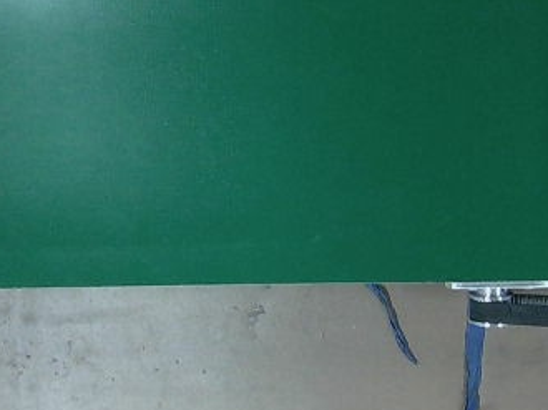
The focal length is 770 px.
the surface at (x=261, y=297) vs the surface at (x=346, y=2) farther: the surface at (x=261, y=297)
distance the surface at (x=183, y=24) to the surface at (x=346, y=2): 7.0 centimetres
distance from camera to the surface at (x=183, y=24): 33.9 centimetres
the surface at (x=439, y=100) depth (from camera): 32.7 centimetres
more remote of the surface at (x=404, y=181) and the surface at (x=412, y=407): the surface at (x=412, y=407)
the surface at (x=178, y=402) depth estimate: 42.8 centimetres
the surface at (x=412, y=407) → the surface at (x=261, y=297) length: 10.2 centimetres
Distance (the surface at (x=439, y=100), the surface at (x=178, y=402)): 22.2 centimetres
